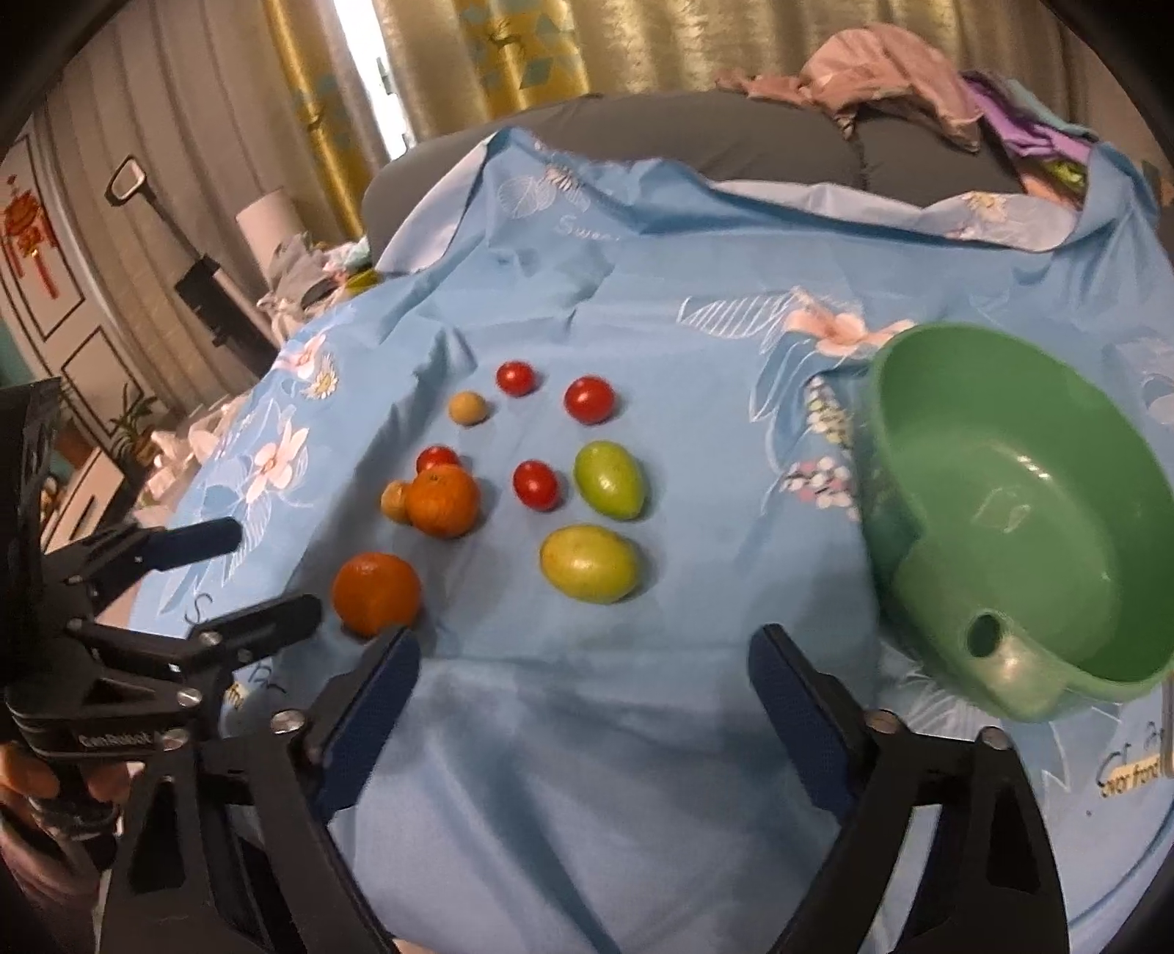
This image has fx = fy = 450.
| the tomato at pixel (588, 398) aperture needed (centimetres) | 3 |
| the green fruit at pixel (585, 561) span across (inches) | 2 |
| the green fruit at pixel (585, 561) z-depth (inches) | 7 |
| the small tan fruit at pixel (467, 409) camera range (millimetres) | 300 |
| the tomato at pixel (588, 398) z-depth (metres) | 0.27 |
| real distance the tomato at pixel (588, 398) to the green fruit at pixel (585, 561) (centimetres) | 12 |
